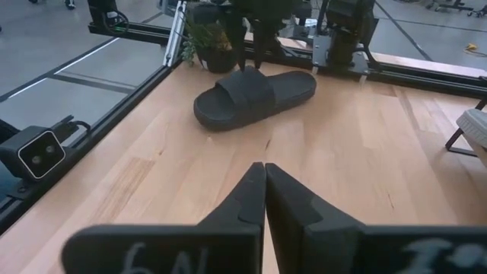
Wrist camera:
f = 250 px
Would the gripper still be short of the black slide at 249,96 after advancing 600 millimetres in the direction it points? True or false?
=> False
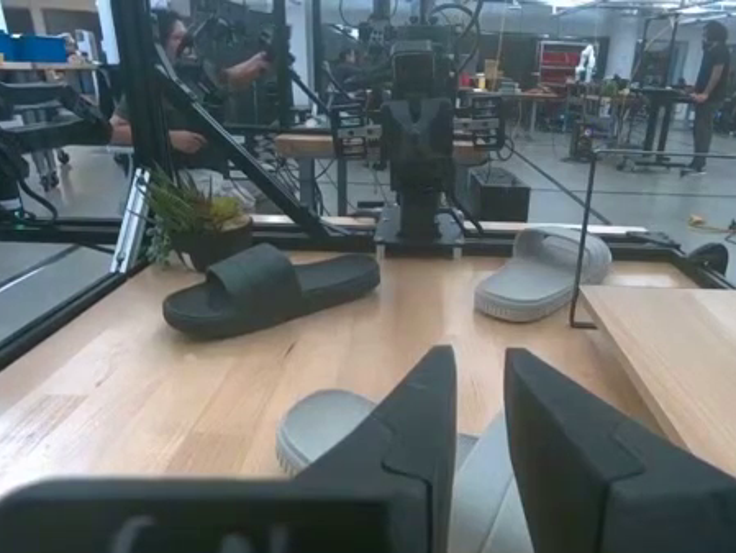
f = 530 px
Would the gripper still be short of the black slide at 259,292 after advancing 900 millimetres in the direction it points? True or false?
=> False
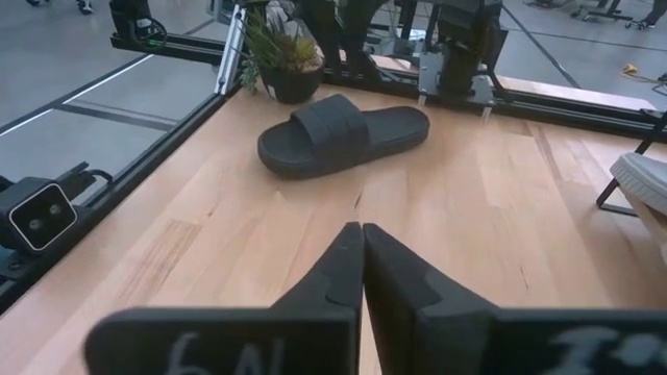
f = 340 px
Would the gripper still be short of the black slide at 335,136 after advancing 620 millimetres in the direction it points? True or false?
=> False
